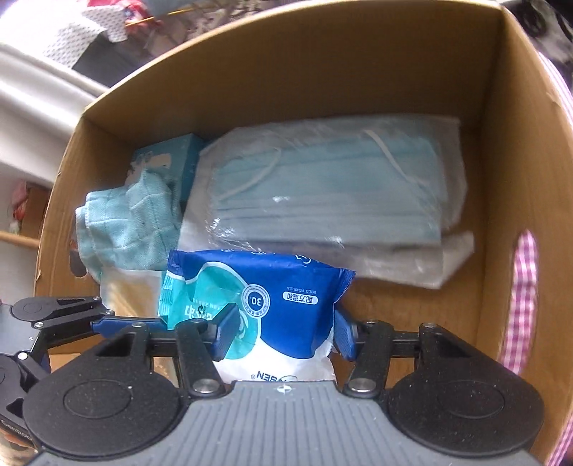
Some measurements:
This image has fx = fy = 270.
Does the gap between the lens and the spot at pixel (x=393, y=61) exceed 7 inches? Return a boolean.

false

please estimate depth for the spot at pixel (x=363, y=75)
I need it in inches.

5.2

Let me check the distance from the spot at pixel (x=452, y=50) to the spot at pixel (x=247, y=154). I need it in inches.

6.6

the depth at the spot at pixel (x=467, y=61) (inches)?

3.6

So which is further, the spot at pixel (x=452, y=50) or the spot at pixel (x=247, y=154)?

spot at pixel (x=247, y=154)

